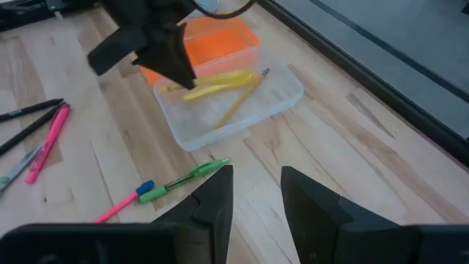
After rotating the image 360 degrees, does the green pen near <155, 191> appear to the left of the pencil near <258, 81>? yes
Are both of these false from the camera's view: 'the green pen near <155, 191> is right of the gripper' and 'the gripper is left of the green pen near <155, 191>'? yes
